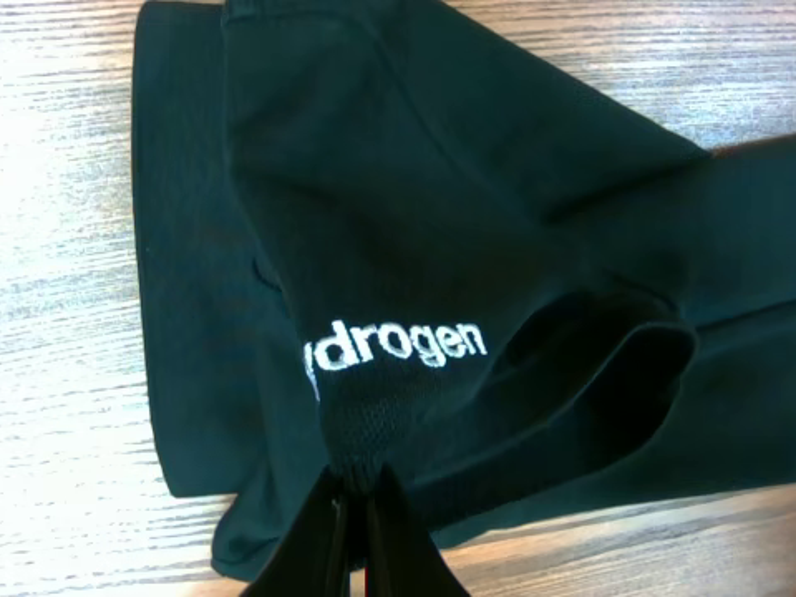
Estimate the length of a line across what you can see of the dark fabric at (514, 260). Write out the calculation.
Actual size: about 23.1 cm
Edges: (510, 44), (520, 523)
Size in the image = sqrt((520 - 510)^2 + (523 - 44)^2) = 479 px
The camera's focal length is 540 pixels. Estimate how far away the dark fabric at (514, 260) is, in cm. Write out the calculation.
Depth = focal length * actual size / size in the image = 540 * 23.1 / 479 = 26.0 cm
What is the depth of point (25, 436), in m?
0.231
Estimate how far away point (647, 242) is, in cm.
24.6
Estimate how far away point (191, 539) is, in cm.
25.8
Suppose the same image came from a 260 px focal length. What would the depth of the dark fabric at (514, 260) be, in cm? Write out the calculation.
Depth = focal length * actual size / size in the image = 260 * 23.1 / 479 = 12.5 cm
